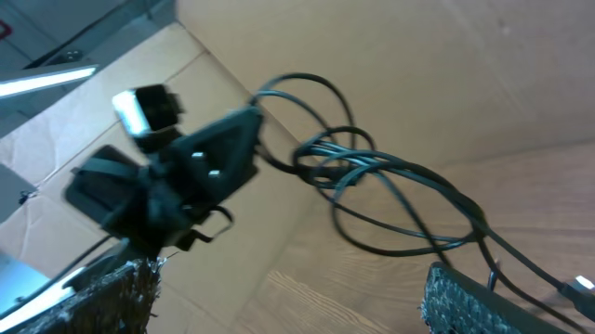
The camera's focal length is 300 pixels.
Is the distance from the camera to point x=440, y=270 greater than the distance to point x=349, y=57?
=> no
Depth reading at point x=166, y=193? Roughly is fine.
=> ~25 cm
depth of point x=225, y=129
Roughly is fine.
=> ~25 cm
Which of these two is further from the camera: point x=421, y=255, point x=544, y=207?
=> point x=421, y=255
Calculate the distance from point x=225, y=129 to point x=544, y=207. Roughly is fine.
=> ~47 cm
Point x=477, y=189 — depth? Roughly is fine.
=> ~56 cm
